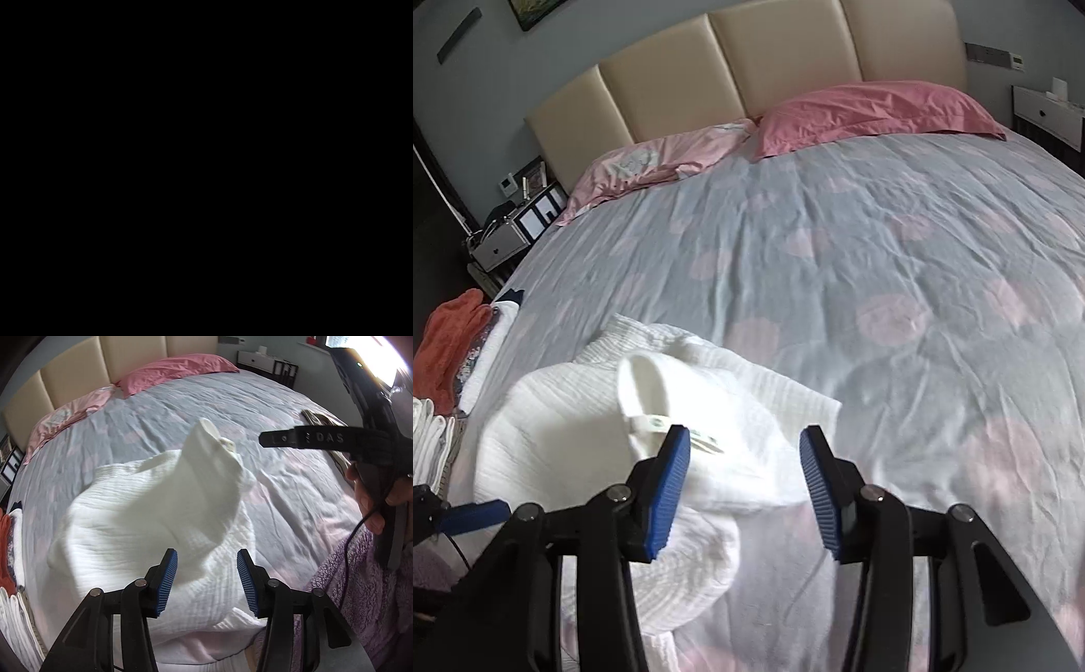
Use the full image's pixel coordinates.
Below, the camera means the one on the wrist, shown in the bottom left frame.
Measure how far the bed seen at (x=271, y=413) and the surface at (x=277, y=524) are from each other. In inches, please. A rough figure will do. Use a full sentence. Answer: The direct distance between the bed seen at (x=271, y=413) and the surface at (x=277, y=524) works out to 16 in.
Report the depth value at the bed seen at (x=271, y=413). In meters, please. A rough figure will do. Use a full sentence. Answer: The distance from the camera to the bed seen at (x=271, y=413) is 0.43 m.
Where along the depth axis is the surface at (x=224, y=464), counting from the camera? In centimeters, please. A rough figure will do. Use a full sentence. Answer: The depth of the surface at (x=224, y=464) is 15 cm.
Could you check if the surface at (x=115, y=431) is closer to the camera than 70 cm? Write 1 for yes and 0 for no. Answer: 1
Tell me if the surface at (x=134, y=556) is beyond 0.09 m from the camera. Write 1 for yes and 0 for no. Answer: 1
